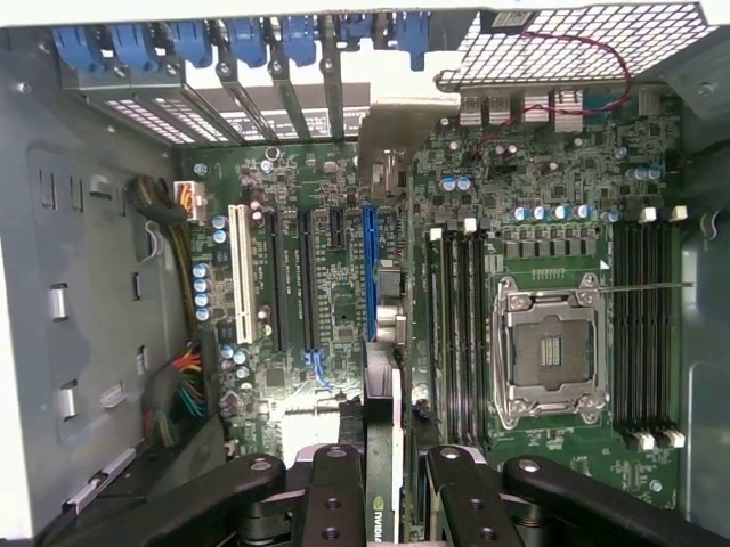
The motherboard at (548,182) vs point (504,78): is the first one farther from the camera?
Yep.
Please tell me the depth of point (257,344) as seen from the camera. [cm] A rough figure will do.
About 29 centimeters.
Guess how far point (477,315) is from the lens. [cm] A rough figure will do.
About 29 centimeters.
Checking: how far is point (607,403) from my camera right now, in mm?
About 300 millimeters.
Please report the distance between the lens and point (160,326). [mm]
About 256 millimeters.
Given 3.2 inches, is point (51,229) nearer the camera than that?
Nope.
